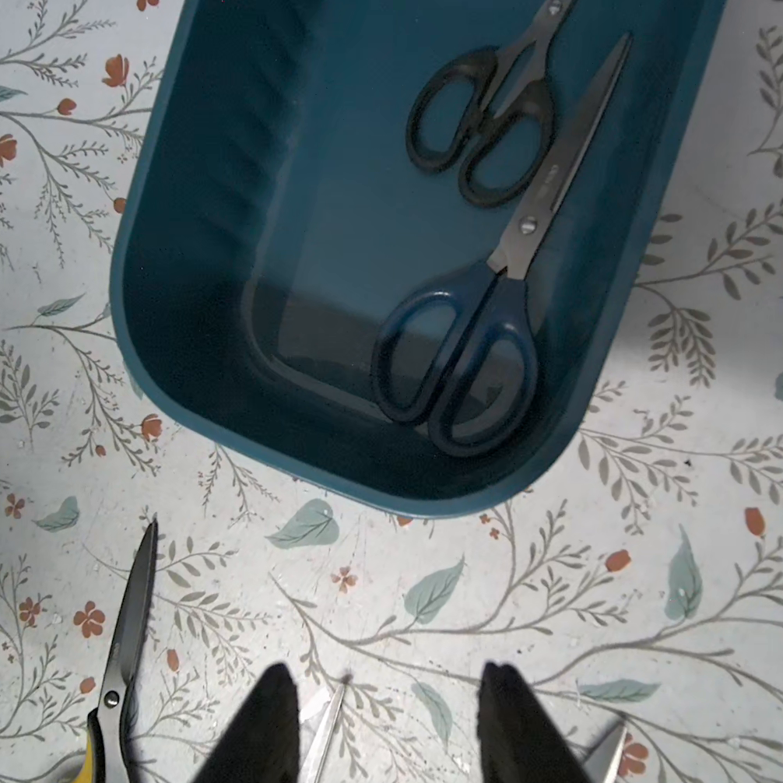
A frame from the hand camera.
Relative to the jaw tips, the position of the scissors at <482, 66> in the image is higher.
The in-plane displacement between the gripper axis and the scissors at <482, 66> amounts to 3 cm to the right and 10 cm up.
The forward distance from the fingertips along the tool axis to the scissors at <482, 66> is 19 cm.
